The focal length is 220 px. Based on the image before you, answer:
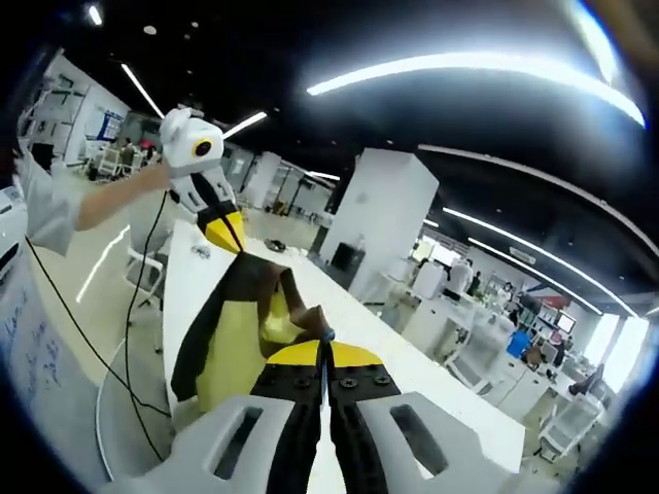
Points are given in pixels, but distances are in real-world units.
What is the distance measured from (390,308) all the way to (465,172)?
2.494 m

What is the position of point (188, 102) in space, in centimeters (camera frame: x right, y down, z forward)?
(-377.7, -397.1, 409.7)

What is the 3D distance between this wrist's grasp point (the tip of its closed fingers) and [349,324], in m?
1.028

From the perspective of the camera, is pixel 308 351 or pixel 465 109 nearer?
pixel 308 351

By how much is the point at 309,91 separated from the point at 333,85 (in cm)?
42.4

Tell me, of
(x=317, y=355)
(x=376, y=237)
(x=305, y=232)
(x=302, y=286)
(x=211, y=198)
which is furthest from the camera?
(x=305, y=232)

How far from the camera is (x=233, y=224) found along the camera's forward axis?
0.249 meters

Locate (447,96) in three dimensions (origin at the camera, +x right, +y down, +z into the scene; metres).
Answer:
(1.247, -1.552, 1.582)

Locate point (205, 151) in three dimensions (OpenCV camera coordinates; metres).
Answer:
(-0.149, -0.117, 0.220)

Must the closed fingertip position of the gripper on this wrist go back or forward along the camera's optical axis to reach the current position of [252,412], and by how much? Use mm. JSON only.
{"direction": "back", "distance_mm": 76}

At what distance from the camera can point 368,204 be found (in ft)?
10.720

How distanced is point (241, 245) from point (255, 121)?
538.3cm

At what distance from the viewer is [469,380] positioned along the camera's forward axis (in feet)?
4.117

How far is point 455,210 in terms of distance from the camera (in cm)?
456.5

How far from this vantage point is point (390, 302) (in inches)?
145.02

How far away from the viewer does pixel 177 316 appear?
0.580 meters

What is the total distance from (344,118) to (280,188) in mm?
4088

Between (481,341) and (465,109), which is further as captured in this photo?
(465,109)

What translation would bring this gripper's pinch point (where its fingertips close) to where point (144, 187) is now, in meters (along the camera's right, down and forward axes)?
(-0.294, -0.147, 0.114)

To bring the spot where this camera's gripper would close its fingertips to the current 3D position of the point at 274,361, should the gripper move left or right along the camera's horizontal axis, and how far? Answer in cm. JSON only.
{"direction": "left", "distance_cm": 3.4}

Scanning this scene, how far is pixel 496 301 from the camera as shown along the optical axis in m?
4.342

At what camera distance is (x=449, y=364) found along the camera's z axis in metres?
1.503

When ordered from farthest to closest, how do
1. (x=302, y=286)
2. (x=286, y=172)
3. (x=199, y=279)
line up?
(x=286, y=172)
(x=302, y=286)
(x=199, y=279)

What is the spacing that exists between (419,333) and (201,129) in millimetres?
2661

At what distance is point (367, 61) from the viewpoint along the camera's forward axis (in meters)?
1.665

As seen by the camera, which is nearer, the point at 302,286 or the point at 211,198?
the point at 211,198

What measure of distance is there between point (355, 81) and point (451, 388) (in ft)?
8.415
